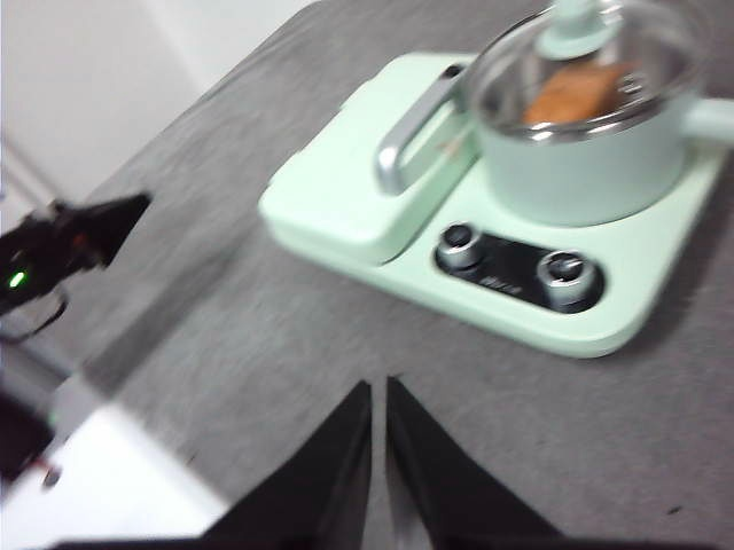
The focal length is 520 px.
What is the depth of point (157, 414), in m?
0.493
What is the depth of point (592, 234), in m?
0.383
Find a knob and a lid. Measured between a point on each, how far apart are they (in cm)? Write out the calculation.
Knob: pixel (460, 243), depth ≈ 39.8 cm
Lid: pixel (585, 31), depth ≈ 34.2 cm
Difference across the image ≈ 15.5 cm
Depth difference = 39.8 − 34.2 = 5.6 cm
Distance = √(difference across the image² + depth difference²) = √(15.5² + 5.6²) = 16.5 cm
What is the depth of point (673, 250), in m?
0.351
